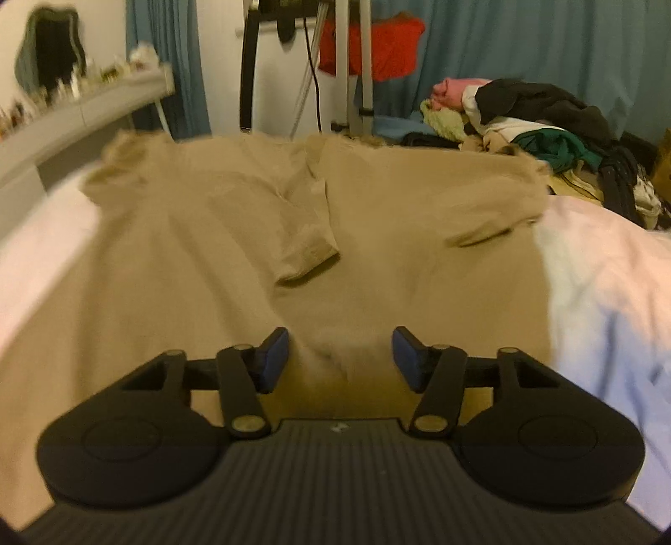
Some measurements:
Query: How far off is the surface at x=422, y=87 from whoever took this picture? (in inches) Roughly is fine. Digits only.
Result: 42
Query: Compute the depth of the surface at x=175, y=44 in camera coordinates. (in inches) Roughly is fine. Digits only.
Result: 45
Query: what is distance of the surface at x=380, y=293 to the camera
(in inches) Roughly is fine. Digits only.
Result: 7
